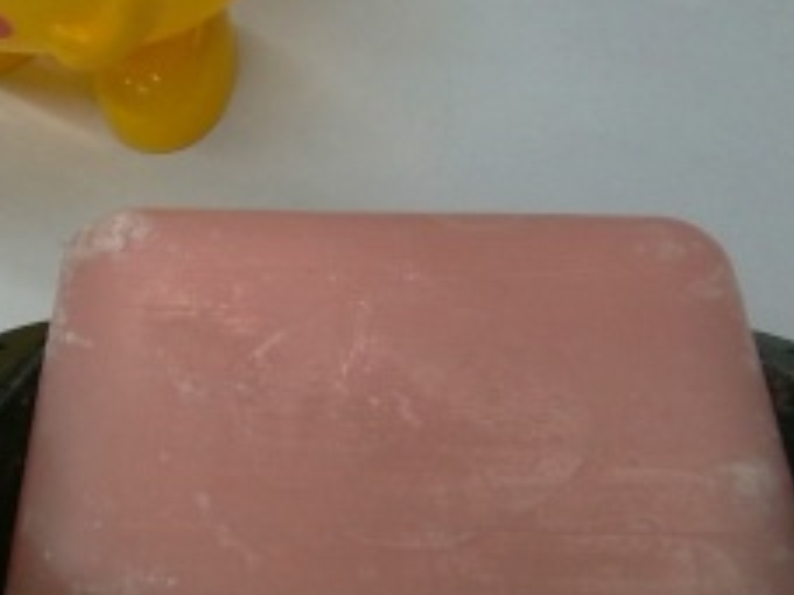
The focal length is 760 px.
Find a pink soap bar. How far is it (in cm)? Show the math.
Pixel: (410, 498)
Opposite edges: (28, 458), (783, 470)
Apparent size = √((783 − 28)² + (470 − 458)²) = 755 px
Actual size ≈ 7.3 cm
Depth = focal length × actual size / apparent size = 760 × 7.3 / 755 = 7.3 cm
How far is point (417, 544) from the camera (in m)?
0.069
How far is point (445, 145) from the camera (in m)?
0.163
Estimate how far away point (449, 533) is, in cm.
6.9
